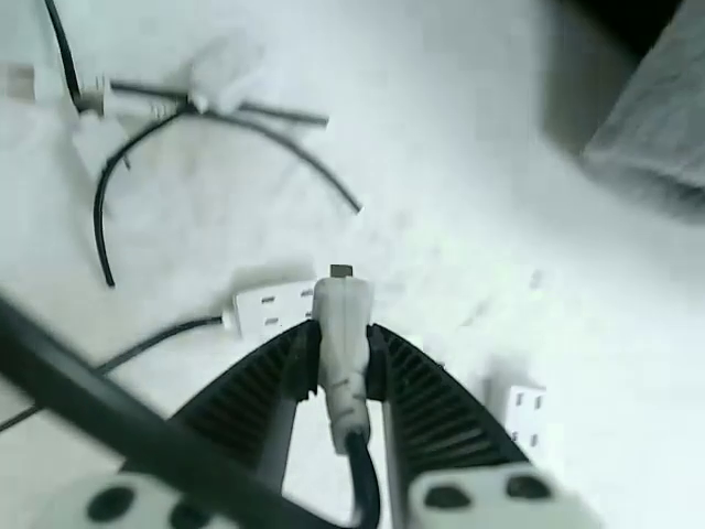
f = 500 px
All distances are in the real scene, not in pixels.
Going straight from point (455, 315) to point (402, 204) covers 77mm.
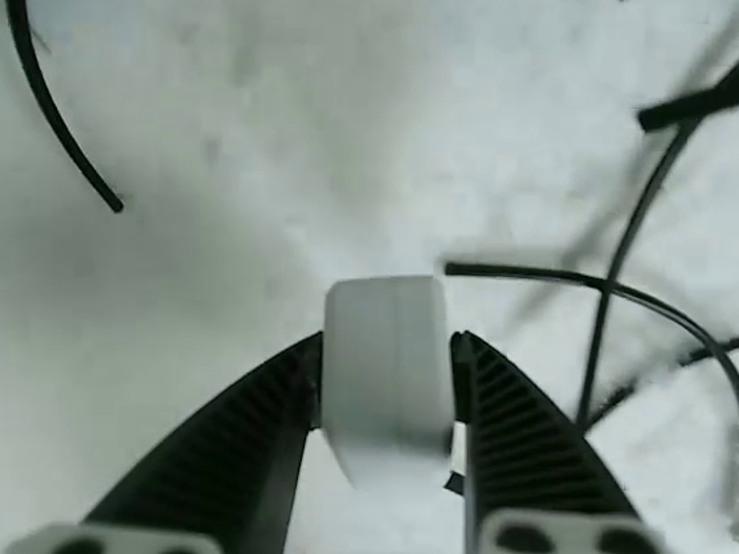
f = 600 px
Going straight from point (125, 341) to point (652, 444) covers 177mm.
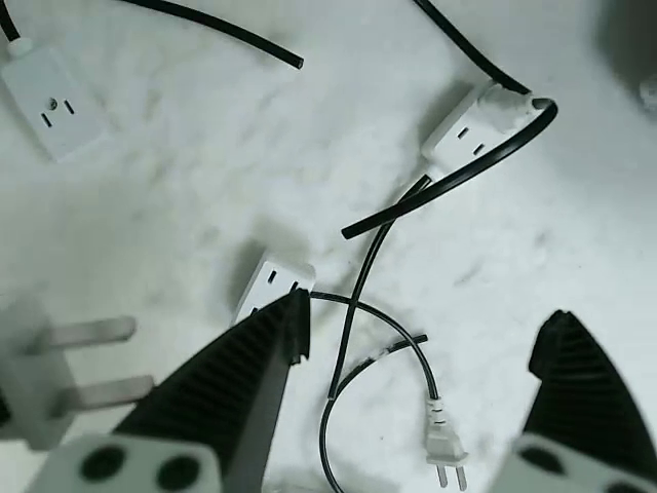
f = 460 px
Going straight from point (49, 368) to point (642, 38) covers 380mm.
